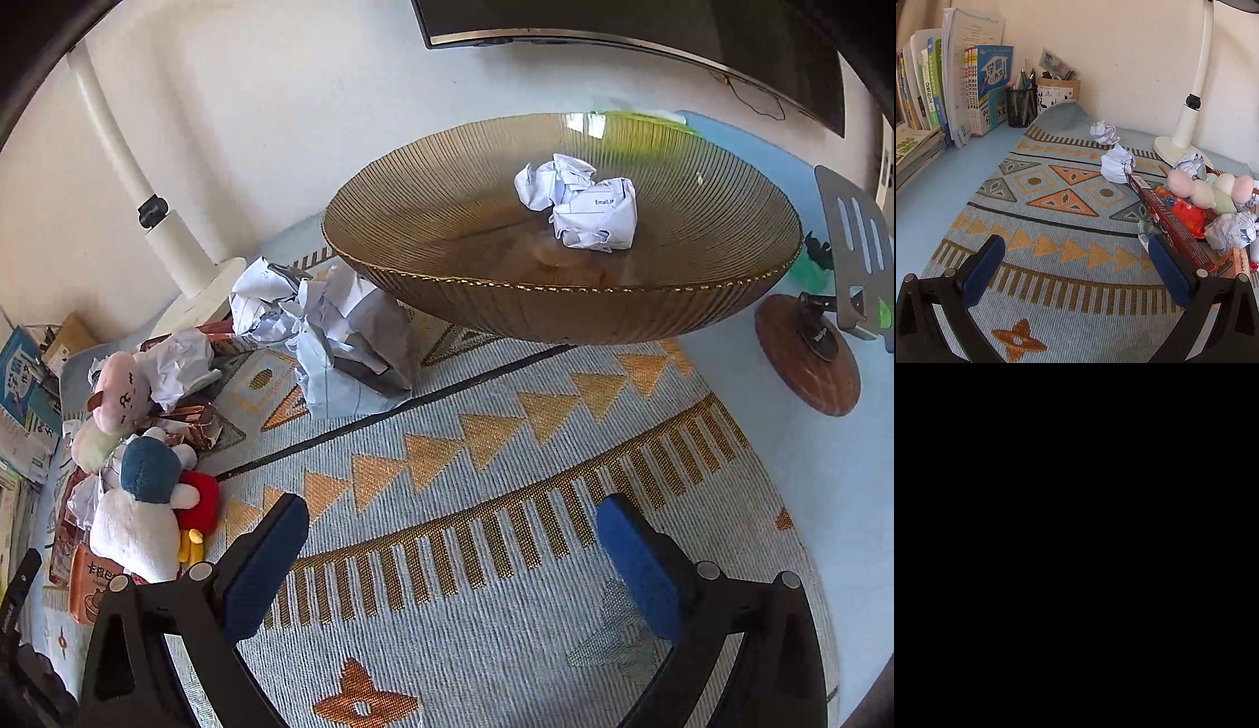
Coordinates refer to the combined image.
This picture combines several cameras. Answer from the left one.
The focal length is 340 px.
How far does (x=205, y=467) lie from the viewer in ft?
0.568

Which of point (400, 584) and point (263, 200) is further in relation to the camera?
point (263, 200)

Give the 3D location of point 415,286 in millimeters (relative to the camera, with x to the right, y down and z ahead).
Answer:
(-11, -34, 103)

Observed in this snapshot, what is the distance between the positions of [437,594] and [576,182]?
0.828ft

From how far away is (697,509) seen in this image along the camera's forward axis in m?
0.104

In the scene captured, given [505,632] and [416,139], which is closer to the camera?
[505,632]

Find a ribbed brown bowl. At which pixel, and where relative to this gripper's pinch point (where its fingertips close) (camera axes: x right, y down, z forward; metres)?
(447, 223), offset (-0.004, -0.169, 0.112)

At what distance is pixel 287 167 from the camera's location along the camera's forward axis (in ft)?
0.980

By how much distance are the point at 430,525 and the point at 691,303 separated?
119 mm

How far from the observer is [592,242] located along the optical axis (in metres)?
0.185

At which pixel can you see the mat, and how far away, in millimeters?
(502,560), 114 millimeters

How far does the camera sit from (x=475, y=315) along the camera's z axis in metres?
0.109

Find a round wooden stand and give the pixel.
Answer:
(810, 358)

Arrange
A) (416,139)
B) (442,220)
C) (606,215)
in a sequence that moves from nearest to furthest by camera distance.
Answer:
(606,215) → (442,220) → (416,139)

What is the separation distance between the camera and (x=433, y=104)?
285 millimetres

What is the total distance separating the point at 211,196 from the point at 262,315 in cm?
28.0

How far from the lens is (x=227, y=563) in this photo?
66mm

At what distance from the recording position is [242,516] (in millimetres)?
148

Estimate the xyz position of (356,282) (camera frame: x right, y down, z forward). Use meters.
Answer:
(-0.046, -0.056, 0.158)

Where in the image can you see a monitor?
[615,21]

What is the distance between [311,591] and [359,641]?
0.030 meters
